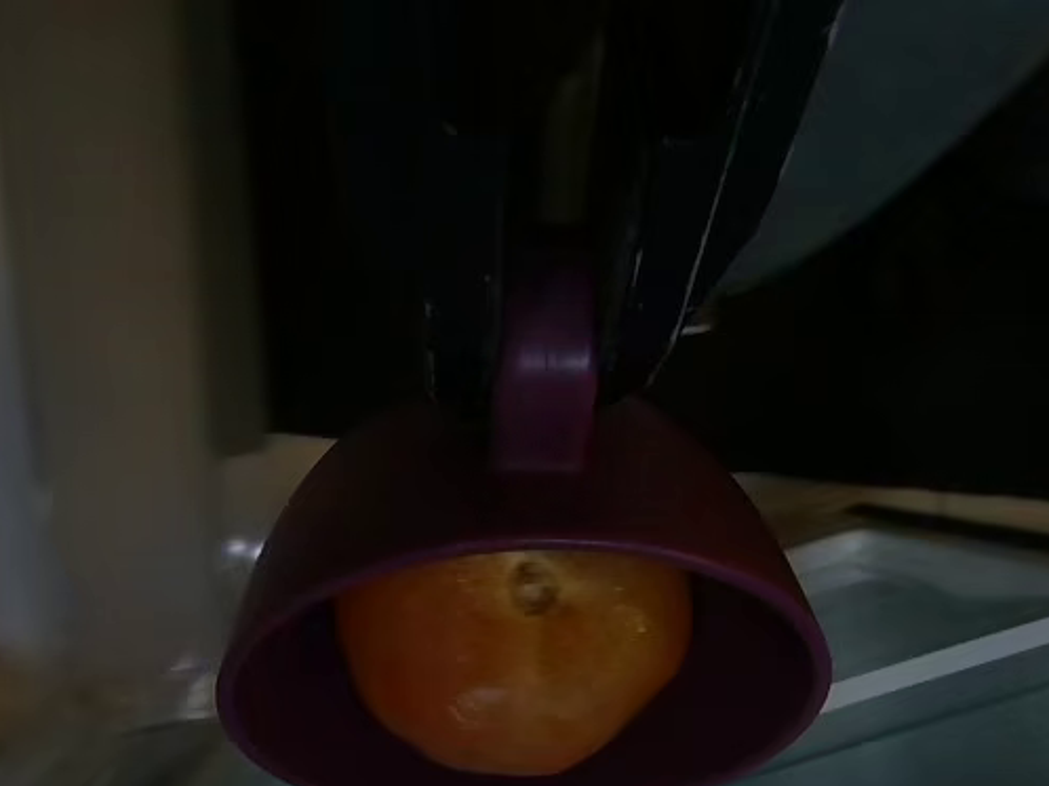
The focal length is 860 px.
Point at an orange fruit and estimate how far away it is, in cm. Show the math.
Position in the image: (506, 662)
Opposite edges: (348, 662), (679, 662)
Span in the image = 679 − 348 = 331 px
True span ≈ 4.6 cm
Depth = focal length × true span / span in the image = 860 × 4.6 / 331 = 12.0 cm
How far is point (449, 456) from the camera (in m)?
0.091
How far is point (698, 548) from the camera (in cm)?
8.5
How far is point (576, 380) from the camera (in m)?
0.078
